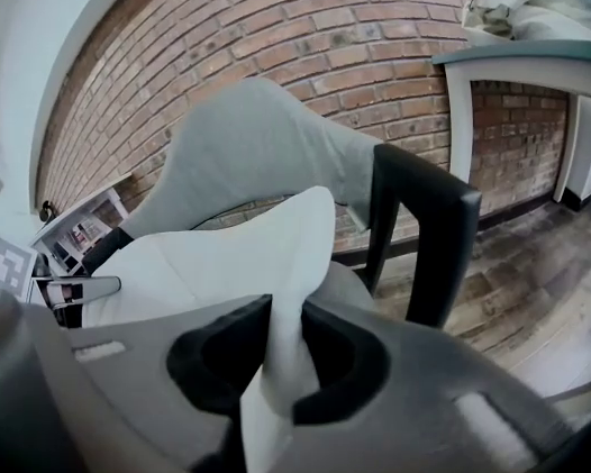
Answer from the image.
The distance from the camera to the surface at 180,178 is 0.32 meters.
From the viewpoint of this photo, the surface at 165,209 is 0.32 meters away.
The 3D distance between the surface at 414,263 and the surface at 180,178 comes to 0.92 meters.
